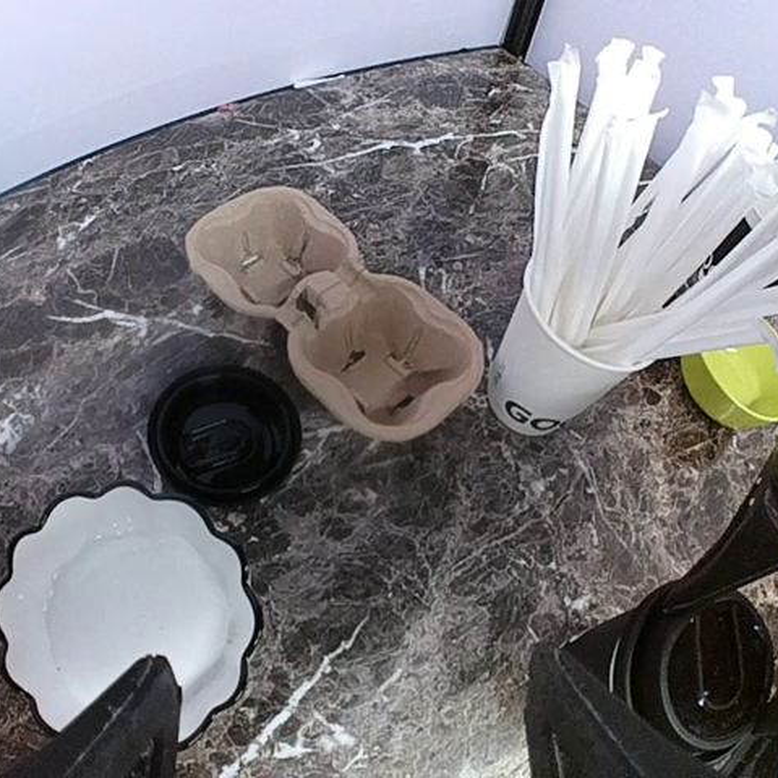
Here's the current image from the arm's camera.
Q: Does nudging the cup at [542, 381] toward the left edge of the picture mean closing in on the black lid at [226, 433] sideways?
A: yes
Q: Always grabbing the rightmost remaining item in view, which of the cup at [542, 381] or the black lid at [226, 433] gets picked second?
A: the black lid
